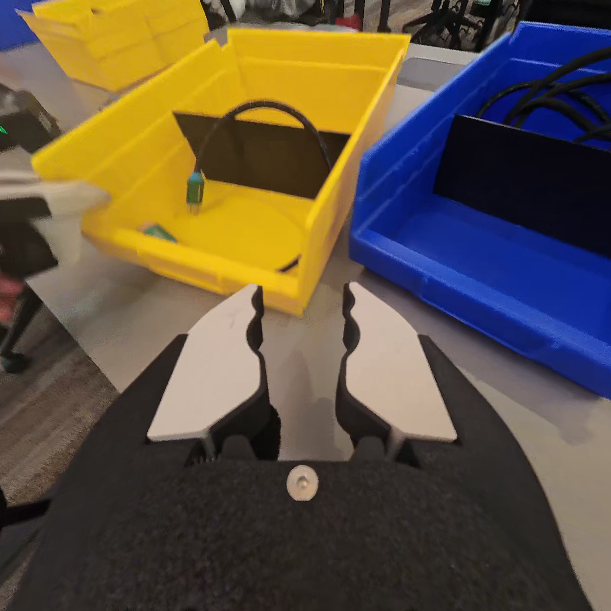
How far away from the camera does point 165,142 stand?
261mm

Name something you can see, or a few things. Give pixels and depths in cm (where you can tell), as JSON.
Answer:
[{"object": "plug", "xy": [195, 190], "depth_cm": 26.8}, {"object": "blue bin", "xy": [463, 287], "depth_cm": 16.4}, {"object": "cable", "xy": [264, 105]}]

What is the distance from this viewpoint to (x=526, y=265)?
0.749 ft

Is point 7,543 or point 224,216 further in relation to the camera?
point 7,543

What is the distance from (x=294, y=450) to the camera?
0.169 metres

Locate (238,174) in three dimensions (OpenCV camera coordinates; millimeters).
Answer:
(-77, -152, 298)

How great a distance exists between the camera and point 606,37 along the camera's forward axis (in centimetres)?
22.6

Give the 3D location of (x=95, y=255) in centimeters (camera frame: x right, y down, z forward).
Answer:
(-22.4, -5.3, 27.4)

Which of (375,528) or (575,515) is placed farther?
(575,515)

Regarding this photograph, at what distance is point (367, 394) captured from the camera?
71mm

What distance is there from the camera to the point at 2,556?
638mm

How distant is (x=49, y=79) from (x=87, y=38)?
0.252m

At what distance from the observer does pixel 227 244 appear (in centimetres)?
26.8

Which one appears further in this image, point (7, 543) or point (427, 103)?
point (7, 543)

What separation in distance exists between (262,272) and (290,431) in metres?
0.111

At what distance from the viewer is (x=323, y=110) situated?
33.1 centimetres

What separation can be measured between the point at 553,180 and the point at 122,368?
0.382 m

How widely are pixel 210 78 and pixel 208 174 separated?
0.334ft
